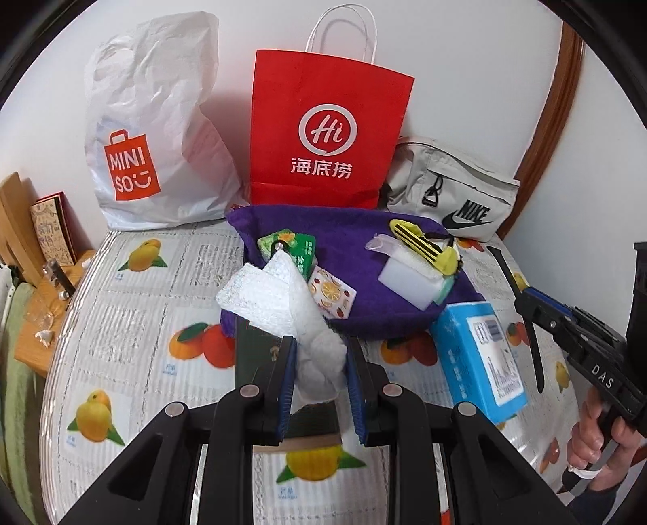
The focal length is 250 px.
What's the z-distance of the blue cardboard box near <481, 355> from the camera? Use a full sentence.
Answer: Looking through the camera, the blue cardboard box near <481, 355> is about 23 cm away.
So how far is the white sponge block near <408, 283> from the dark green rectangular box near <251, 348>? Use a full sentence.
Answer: Between the white sponge block near <408, 283> and the dark green rectangular box near <251, 348>, the distance is 22 cm.
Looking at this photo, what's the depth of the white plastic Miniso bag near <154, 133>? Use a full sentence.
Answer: The range from the camera to the white plastic Miniso bag near <154, 133> is 21 cm.
